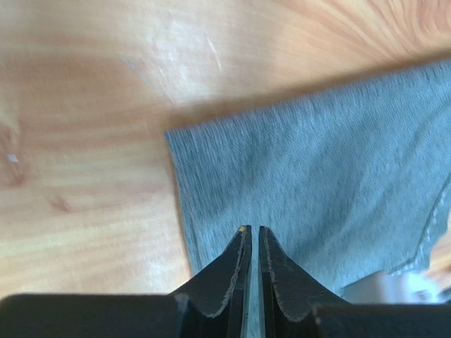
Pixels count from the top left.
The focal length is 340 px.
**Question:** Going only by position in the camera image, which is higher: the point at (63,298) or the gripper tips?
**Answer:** The gripper tips.

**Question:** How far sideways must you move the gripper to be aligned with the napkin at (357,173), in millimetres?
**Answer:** Right 66 mm.

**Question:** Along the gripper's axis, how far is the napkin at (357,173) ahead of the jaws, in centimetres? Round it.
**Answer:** 7 cm.

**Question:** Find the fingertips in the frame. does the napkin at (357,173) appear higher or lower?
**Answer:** Higher.

